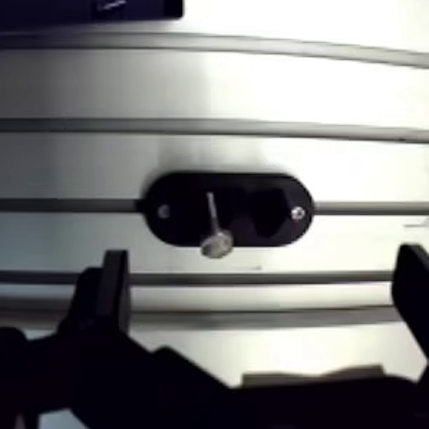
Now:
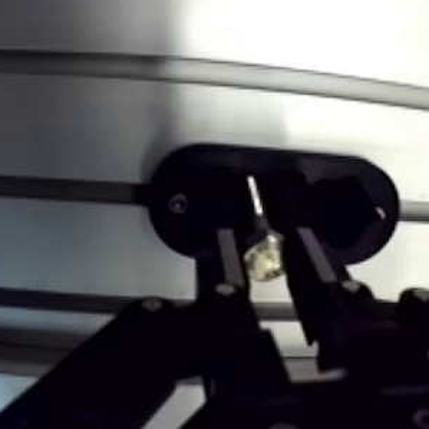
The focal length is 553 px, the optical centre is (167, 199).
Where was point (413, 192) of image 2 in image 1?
[327, 195]
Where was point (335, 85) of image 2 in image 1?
[265, 127]
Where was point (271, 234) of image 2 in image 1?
[219, 231]
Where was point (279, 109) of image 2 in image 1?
[226, 146]
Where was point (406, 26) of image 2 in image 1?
[314, 83]
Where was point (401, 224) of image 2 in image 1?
[318, 217]
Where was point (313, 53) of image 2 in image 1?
[248, 108]
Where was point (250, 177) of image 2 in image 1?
[209, 192]
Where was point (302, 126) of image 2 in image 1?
[243, 156]
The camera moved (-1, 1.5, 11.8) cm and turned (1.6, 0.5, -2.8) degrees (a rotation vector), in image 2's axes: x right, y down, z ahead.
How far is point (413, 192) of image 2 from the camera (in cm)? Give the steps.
Match in image 1: (327, 195)
Lens distortion: too large to triangulate
Depth by eye ~ 22.4 cm
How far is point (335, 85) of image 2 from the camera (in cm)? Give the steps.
Match in image 1: (265, 127)
Lens distortion: too large to triangulate
Depth by eye ~ 21.4 cm
